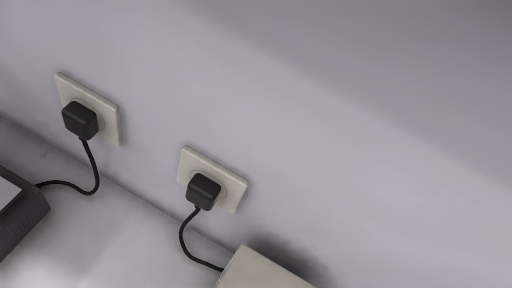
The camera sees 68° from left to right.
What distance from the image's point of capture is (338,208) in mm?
380

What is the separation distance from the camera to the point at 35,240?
53.7 cm

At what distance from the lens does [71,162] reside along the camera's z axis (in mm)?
610

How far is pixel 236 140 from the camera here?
37.5 centimetres

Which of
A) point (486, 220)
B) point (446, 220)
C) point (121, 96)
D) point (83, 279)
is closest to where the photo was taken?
point (486, 220)

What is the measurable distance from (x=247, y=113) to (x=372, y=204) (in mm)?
143

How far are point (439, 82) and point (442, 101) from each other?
1.5 cm

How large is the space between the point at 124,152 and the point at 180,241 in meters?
0.159

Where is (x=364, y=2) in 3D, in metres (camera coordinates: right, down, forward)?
(0.063, -0.082, 0.219)

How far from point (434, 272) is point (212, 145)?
0.262 m

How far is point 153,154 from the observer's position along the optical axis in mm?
479

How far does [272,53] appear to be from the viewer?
27.6 cm

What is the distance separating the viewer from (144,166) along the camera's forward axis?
517mm

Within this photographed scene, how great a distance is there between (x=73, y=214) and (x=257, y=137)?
1.197 ft

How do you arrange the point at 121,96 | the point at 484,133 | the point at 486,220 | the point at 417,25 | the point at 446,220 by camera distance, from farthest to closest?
1. the point at 121,96
2. the point at 446,220
3. the point at 486,220
4. the point at 484,133
5. the point at 417,25

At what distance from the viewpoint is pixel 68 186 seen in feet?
1.931

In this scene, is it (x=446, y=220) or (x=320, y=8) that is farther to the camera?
(x=446, y=220)

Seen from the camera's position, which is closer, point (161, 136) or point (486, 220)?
point (486, 220)

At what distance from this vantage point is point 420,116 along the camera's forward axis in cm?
25.8

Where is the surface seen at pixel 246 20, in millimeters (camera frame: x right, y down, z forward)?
(-7, -87, 266)

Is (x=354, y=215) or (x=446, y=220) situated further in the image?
(x=354, y=215)

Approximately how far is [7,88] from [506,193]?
60.5cm

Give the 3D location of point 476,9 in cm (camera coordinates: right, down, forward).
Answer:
(11.4, -6.9, 19.5)
